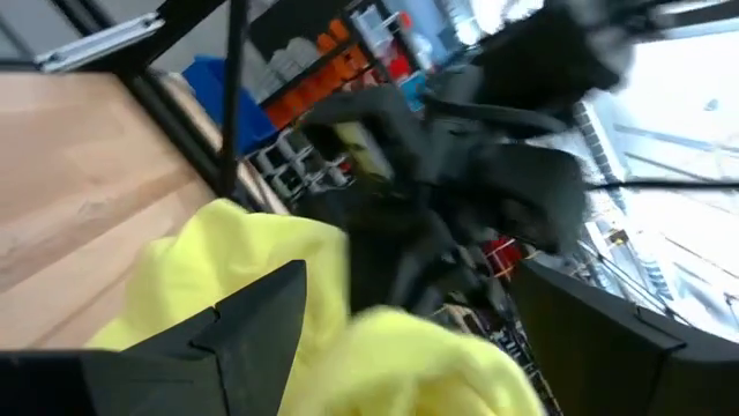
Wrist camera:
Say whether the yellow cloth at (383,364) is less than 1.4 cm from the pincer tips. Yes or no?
No

